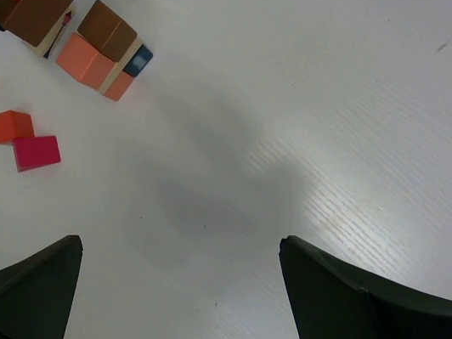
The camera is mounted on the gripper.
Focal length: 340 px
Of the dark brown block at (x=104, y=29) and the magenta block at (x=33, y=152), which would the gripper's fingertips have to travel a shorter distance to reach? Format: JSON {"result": "dark brown block"}
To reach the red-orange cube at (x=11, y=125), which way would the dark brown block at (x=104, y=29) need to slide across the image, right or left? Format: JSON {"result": "left"}
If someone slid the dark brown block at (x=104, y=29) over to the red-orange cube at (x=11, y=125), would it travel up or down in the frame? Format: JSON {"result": "down"}
